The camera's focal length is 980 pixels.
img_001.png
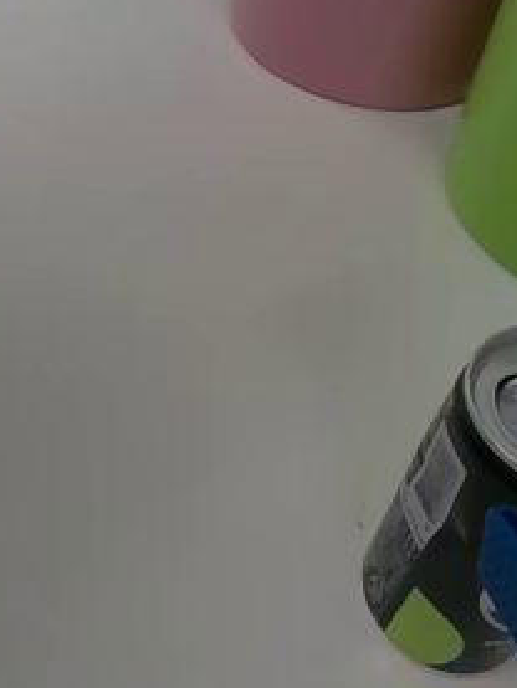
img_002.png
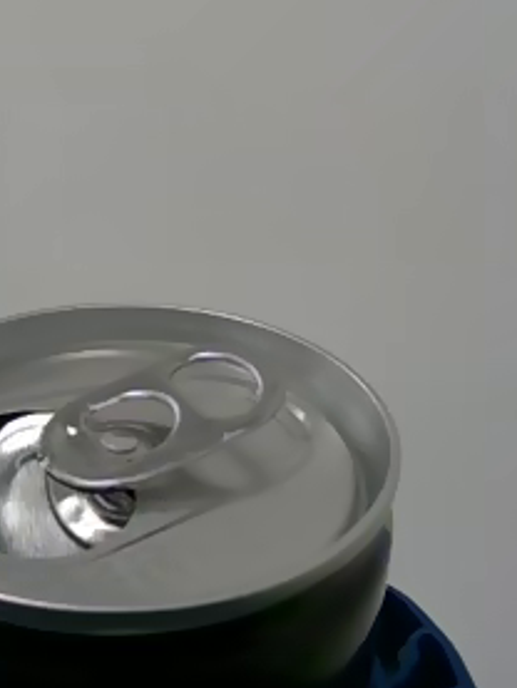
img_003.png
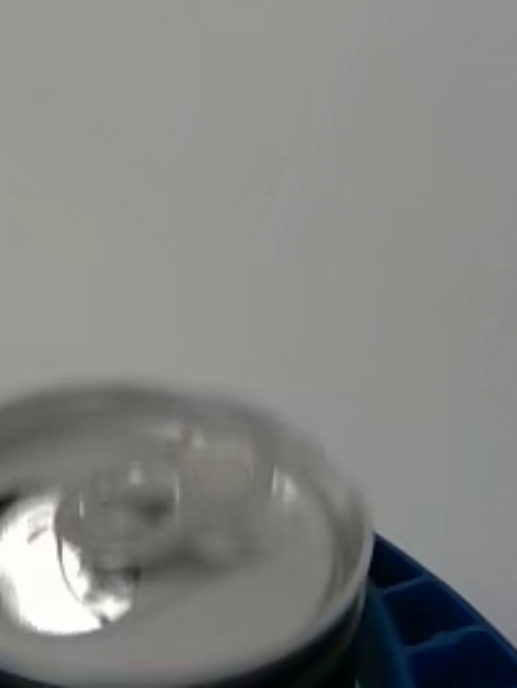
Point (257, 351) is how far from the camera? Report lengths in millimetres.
326 millimetres
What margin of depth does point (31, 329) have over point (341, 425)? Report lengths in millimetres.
98 millimetres
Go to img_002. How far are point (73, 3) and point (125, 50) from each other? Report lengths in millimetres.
58 millimetres
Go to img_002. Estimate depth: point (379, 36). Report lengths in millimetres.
406 millimetres
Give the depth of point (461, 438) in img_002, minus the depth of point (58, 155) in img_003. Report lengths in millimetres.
62 millimetres
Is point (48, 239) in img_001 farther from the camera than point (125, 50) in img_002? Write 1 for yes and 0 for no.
0
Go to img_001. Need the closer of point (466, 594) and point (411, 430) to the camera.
point (466, 594)
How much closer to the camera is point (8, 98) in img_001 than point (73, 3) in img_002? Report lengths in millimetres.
98 millimetres
